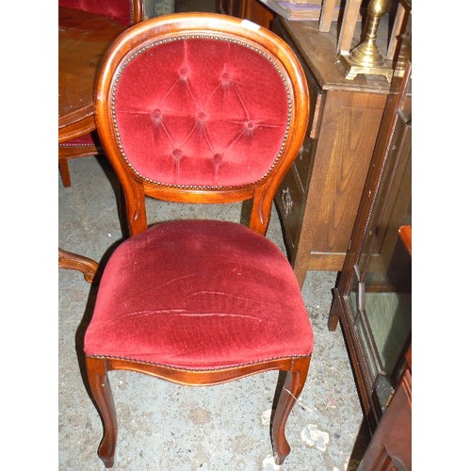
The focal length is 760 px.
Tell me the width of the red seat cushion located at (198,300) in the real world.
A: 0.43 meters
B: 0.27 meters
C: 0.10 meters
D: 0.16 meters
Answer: A
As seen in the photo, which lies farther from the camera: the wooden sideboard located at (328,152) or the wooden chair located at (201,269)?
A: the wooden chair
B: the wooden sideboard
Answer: B
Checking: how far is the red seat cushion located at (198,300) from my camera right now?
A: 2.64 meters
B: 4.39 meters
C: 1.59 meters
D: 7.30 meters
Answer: C
